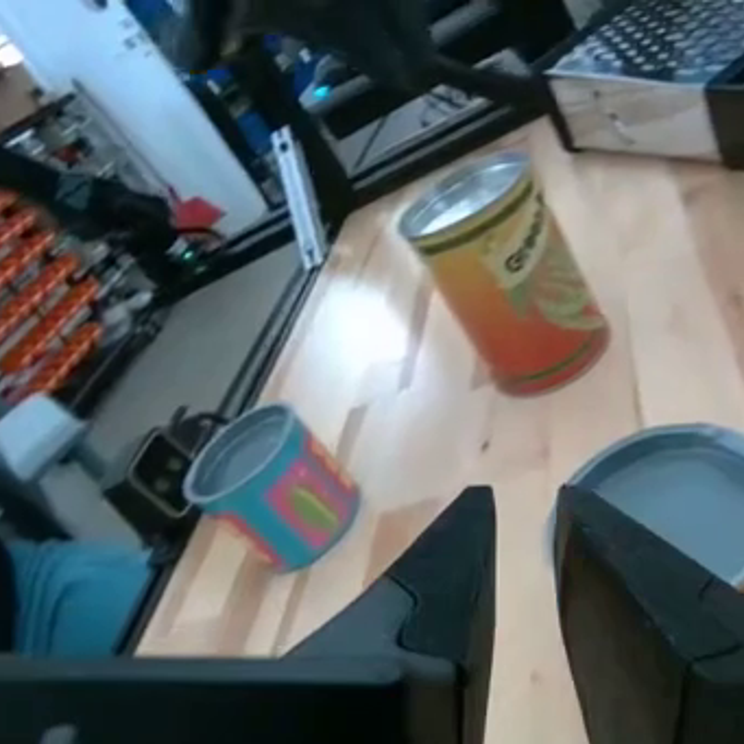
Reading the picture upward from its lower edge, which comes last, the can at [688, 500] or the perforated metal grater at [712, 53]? the perforated metal grater
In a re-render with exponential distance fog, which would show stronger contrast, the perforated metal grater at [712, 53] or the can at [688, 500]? the can
